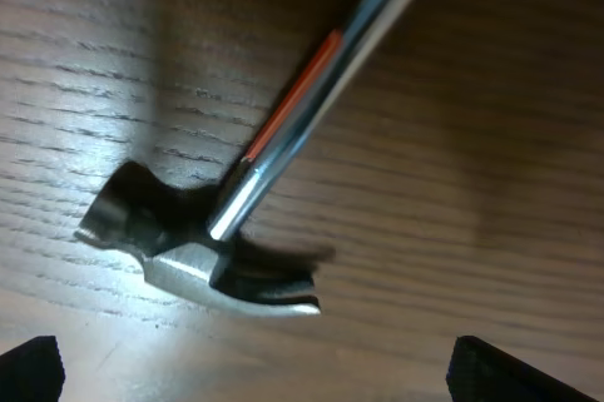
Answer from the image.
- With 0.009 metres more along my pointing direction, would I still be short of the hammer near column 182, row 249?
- yes
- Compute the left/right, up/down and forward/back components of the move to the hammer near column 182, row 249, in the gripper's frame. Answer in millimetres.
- left 18 millimetres, up 21 millimetres and forward 21 millimetres
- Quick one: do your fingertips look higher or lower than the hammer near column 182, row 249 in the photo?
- lower
